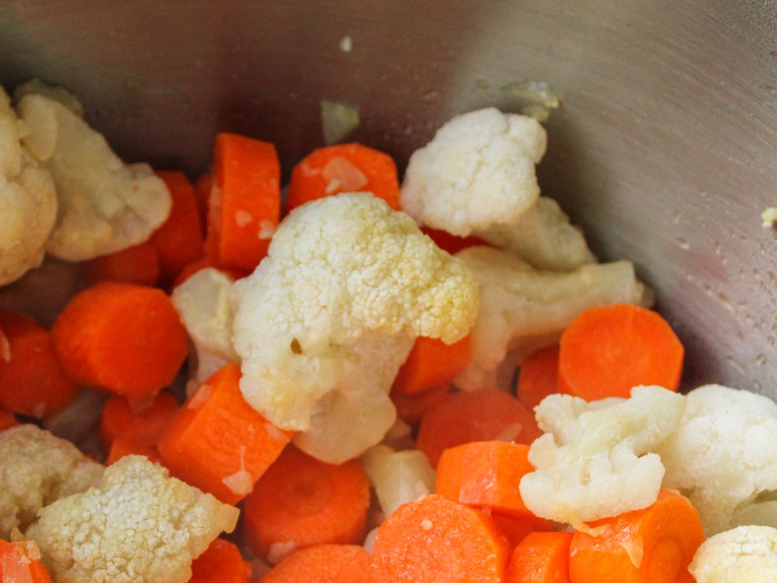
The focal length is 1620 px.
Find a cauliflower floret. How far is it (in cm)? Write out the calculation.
Location: (341, 318)
Endpoints: (284, 427), (401, 212)
Size in the image = √((401 - 284)² + (427 - 212)²) = 245 px
Physical size ≈ 4.8 cm
Distance from the camera = focal length · physical size / size in the image = 1620 · 4.8 / 245 = 31.7 cm
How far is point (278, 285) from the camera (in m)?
0.32
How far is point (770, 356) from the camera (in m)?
0.32
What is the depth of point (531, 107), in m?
0.34
